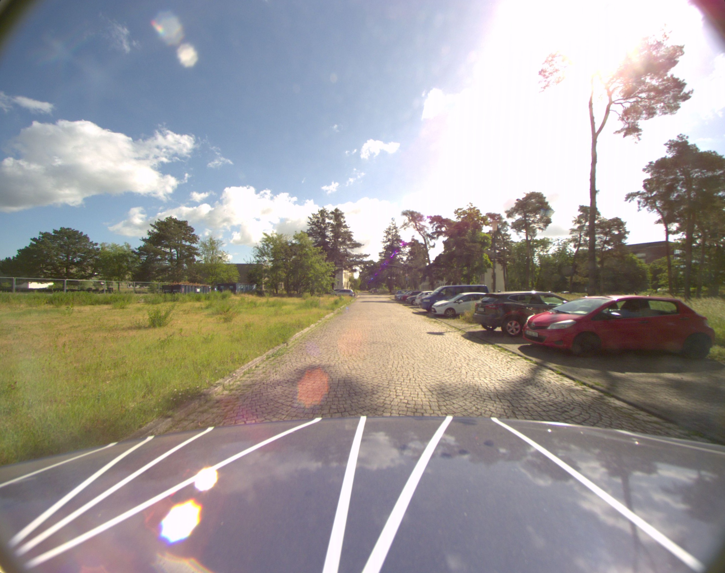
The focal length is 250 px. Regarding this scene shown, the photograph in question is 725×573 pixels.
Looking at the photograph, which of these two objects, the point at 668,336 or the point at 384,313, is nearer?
the point at 668,336

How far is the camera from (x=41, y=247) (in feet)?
193

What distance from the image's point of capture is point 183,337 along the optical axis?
8.38m

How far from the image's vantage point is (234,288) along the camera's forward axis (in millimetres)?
32560

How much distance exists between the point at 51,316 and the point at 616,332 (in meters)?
21.8

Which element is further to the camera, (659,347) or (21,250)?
(21,250)

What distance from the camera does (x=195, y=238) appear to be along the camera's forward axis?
224 feet

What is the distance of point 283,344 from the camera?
7263mm

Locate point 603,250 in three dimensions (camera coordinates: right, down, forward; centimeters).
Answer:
(5044, -806, 5352)

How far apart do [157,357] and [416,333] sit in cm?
825

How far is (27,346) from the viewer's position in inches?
270

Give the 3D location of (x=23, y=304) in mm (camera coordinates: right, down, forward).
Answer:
(-21798, 952, 16292)

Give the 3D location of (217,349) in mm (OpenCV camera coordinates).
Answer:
(-3740, 1542, 6505)

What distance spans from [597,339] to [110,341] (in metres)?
12.7

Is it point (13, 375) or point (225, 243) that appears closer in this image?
point (13, 375)

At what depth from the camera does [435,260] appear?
42503 mm

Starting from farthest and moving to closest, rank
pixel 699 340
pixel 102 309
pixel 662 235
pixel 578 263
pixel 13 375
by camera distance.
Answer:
pixel 578 263 → pixel 662 235 → pixel 102 309 → pixel 699 340 → pixel 13 375

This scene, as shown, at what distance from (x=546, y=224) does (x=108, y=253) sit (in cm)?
9469

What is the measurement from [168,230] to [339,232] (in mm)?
41663

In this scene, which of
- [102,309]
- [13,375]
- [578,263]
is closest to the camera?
[13,375]

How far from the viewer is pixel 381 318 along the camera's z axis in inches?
597

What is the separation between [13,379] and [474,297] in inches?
668

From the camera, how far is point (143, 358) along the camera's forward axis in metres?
5.78
